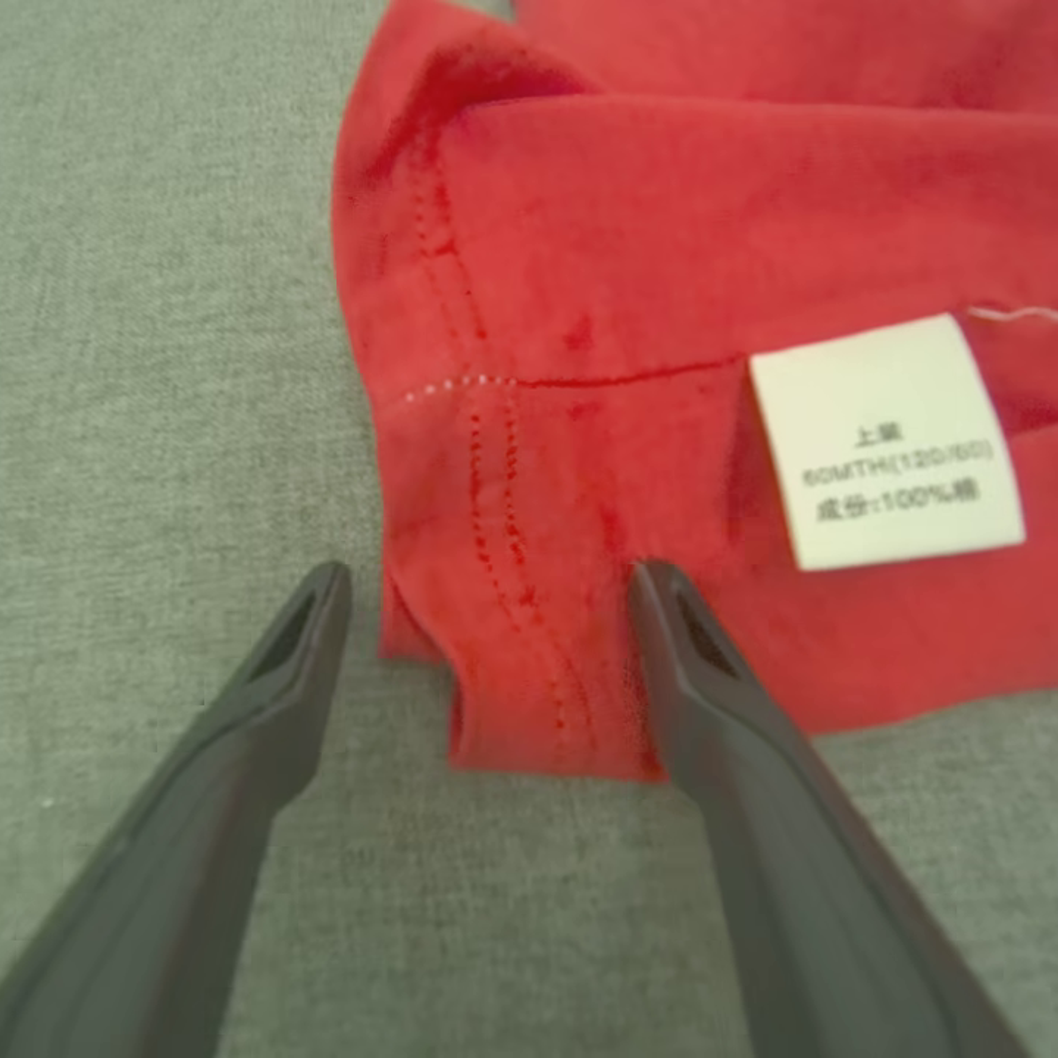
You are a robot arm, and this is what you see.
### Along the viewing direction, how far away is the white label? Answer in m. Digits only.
0.082

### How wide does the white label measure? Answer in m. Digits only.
0.025

